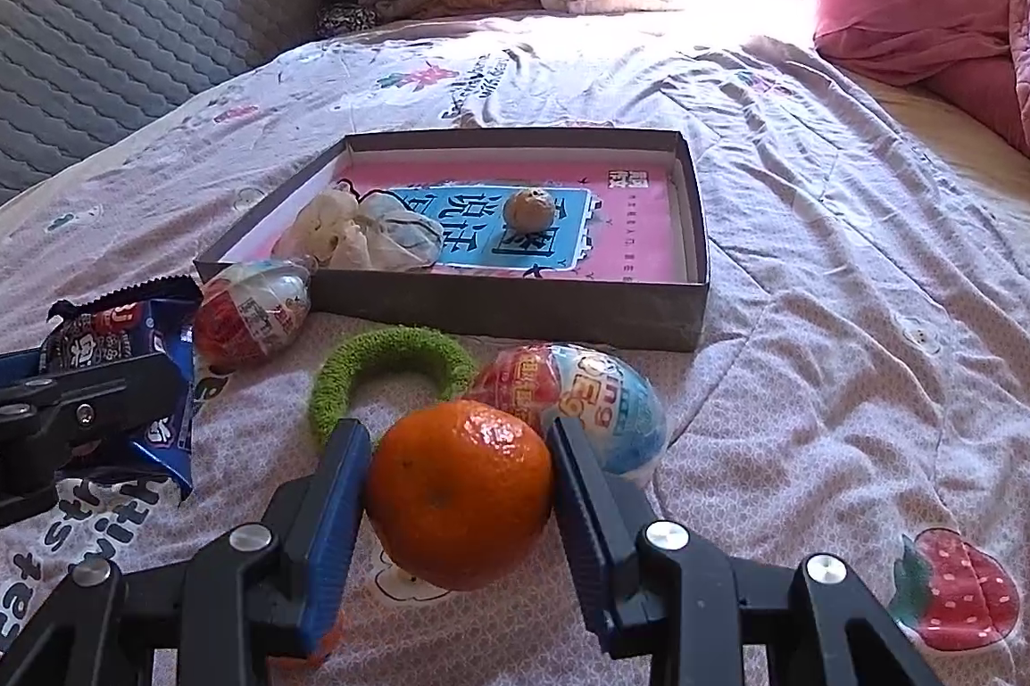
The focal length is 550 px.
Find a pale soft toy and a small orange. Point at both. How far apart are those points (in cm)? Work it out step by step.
Pale soft toy: pixel (378, 233), depth ≈ 32.4 cm
Small orange: pixel (458, 478), depth ≈ 9.8 cm
Gap in the image plane ≈ 8.5 cm
Depth gap = 32.4 - 9.8 = 22.6 cm
Distance = √(gap in the image plane² + depth gap²) = √(8.5² + 22.6²) = 24.1 cm
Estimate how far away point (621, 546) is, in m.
0.075
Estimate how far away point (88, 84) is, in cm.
73.6
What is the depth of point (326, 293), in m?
0.296
